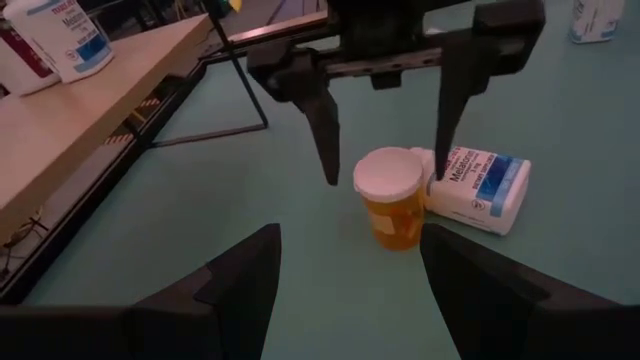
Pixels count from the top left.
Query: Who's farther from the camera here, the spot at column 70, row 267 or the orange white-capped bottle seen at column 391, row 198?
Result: When the spot at column 70, row 267 and the orange white-capped bottle seen at column 391, row 198 are compared by camera distance, the farther is the spot at column 70, row 267.
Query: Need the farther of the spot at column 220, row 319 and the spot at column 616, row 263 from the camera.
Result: Depth comparison of the spot at column 220, row 319 and the spot at column 616, row 263: the farther is the spot at column 616, row 263.
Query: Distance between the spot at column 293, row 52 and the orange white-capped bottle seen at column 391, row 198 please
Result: The direct distance between the spot at column 293, row 52 and the orange white-capped bottle seen at column 391, row 198 works out to 113 millimeters.
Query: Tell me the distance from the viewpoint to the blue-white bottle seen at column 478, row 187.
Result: By my estimate, the blue-white bottle seen at column 478, row 187 is 214 millimeters from the camera.
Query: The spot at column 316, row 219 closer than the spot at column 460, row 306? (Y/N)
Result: N.
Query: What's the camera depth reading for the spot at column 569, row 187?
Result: The spot at column 569, row 187 lies at roughly 238 millimeters from the camera.
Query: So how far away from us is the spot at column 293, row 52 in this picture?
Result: From where the picture was taken, the spot at column 293, row 52 is about 211 millimeters away.
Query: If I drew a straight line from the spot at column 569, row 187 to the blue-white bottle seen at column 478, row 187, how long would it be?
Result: The distance separating the spot at column 569, row 187 and the blue-white bottle seen at column 478, row 187 is roughly 84 millimeters.
